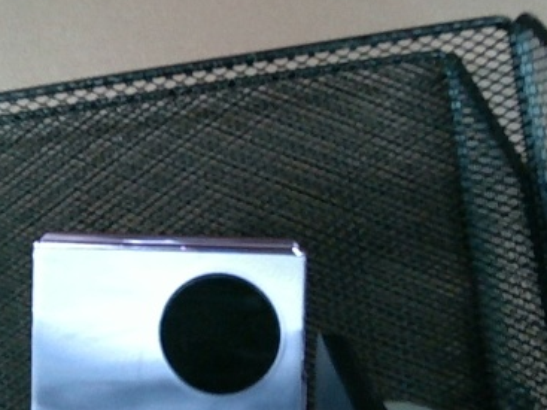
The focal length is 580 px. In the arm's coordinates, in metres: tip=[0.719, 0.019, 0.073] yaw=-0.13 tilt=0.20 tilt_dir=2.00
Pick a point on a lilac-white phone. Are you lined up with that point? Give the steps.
Lilac-white phone: pixel (164, 376)
Going straight down, the gripper lands at: (152, 348)
Offset right in the picture ≈ 0.005 m
Offset up in the picture ≈ -0.002 m
Picture right, in the arm's axes = (cos(yaw), sin(yaw)) = (cos(-0.13), sin(-0.13)) = (0.992, -0.130)
Picture up, in the arm's axes = (-sin(yaw), cos(yaw)) = (0.130, 0.992)
Move = offset right * picture right + offset up * picture up = 0.005 * (0.992, -0.130) + (-0.002) * (0.130, 0.992) = (0.005, -0.003) m
New position = tip + move = (0.719, 0.019) + (0.005, -0.003) = (0.724, 0.016) m
Distance to move = sqrt(0.005^2 + (-0.003)^2) = 0.006 m
Lined up (within 0.02 m)? 0.006 < 0.02, so yes
